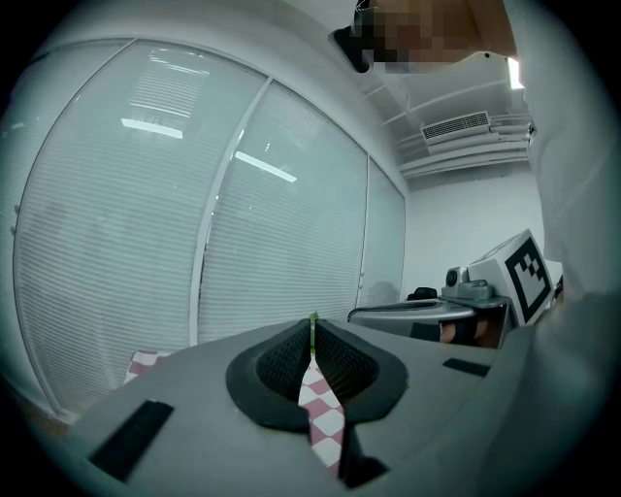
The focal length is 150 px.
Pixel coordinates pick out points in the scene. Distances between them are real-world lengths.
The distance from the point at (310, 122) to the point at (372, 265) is 129 centimeters.
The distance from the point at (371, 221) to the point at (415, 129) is 233 centimeters.
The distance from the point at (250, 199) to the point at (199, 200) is 23 centimeters.
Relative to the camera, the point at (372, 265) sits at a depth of 127 centimeters.
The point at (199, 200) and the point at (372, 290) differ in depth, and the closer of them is the point at (199, 200).
